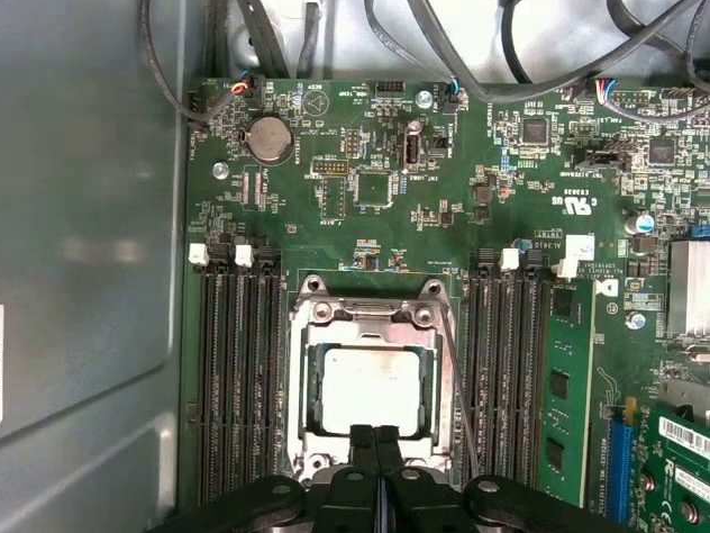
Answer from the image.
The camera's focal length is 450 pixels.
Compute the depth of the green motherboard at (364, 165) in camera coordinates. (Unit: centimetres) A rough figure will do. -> 21 centimetres
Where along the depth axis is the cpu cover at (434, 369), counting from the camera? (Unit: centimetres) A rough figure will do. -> 20 centimetres
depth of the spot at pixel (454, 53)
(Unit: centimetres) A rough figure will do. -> 17 centimetres
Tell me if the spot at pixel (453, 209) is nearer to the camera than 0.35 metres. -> yes
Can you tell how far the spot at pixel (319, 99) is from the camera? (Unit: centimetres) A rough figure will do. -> 21 centimetres
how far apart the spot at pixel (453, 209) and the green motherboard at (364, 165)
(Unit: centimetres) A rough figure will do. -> 5 centimetres
